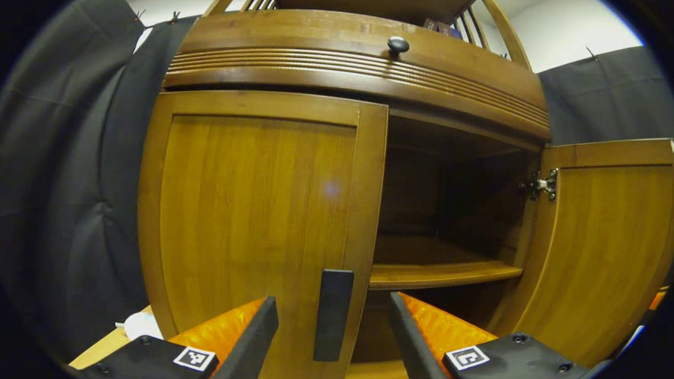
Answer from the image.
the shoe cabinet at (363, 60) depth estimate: 239 mm
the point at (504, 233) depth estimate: 337 mm
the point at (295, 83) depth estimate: 231 mm
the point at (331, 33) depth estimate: 238 mm
